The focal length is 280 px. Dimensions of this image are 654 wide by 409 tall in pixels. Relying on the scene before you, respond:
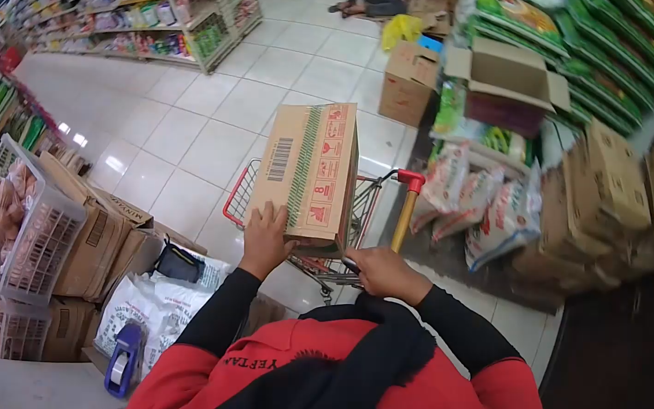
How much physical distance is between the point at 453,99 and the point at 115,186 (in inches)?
90.55

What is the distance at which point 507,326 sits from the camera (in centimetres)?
115.6

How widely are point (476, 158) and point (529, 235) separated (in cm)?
42.3

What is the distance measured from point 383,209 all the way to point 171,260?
1.064 m

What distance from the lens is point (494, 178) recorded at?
1109 mm

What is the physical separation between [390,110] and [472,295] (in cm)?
118.4

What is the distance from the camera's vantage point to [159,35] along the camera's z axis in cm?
183.3

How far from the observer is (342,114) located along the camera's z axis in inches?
25.84

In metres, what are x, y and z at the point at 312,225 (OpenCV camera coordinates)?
(-0.027, 0.041, 0.555)

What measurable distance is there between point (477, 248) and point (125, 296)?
4.772ft

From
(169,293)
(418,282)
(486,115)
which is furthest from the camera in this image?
(486,115)

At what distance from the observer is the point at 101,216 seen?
1.690 feet

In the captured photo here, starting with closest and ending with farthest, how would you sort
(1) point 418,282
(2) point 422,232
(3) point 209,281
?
(1) point 418,282, (3) point 209,281, (2) point 422,232

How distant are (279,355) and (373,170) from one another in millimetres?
1413

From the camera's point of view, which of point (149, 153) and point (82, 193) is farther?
point (149, 153)

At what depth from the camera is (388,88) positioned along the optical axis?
150.9 cm

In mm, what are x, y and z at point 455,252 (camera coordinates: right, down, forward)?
(676, 257, 1370)

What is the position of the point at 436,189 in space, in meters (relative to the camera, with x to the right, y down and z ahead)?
(0.470, -0.060, 1.151)

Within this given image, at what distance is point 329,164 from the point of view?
0.606 metres

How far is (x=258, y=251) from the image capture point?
1.560ft

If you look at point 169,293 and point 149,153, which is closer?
point 169,293

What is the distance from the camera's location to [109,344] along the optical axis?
0.533m

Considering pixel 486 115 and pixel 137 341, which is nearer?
pixel 137 341
